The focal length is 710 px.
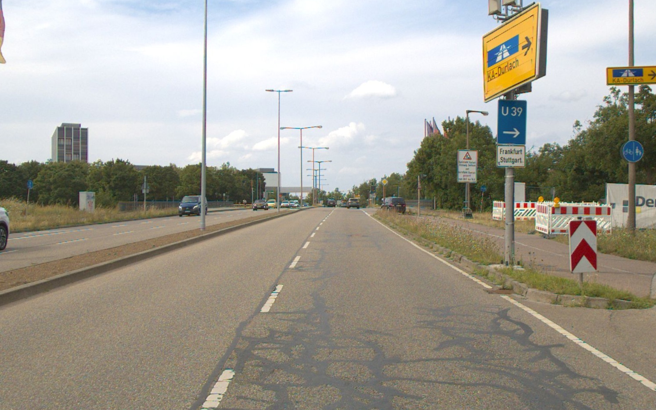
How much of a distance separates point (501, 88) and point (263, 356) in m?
9.79

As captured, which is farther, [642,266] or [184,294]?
[642,266]

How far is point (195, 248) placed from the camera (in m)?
19.9

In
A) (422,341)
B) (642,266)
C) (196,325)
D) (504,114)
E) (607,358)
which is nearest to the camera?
(607,358)

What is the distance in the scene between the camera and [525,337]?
8037 millimetres

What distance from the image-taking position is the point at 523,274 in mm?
12235

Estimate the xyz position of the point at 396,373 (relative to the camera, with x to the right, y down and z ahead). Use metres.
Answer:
(0.60, 1.39, 6.18)

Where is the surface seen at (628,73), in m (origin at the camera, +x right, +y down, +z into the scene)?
(8.68, -3.62, 20.37)

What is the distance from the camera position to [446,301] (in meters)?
10.3

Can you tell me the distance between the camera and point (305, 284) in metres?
12.1

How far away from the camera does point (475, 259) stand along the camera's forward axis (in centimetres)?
1590

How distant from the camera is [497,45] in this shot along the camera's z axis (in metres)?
14.9

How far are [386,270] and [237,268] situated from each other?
3.06 metres

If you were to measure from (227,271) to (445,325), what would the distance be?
671cm

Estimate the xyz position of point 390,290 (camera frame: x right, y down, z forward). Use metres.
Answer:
(1.00, 1.31, 11.36)

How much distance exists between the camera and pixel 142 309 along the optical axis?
9.39 metres

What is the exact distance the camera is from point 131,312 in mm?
9132

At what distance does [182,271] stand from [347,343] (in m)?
7.58

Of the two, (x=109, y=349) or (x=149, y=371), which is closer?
(x=149, y=371)

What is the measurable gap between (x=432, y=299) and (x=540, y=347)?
10.1 ft

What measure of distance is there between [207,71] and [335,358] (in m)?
22.8

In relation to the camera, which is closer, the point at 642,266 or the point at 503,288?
the point at 503,288

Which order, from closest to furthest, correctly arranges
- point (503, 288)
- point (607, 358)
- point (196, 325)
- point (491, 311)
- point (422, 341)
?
point (607, 358), point (422, 341), point (196, 325), point (491, 311), point (503, 288)
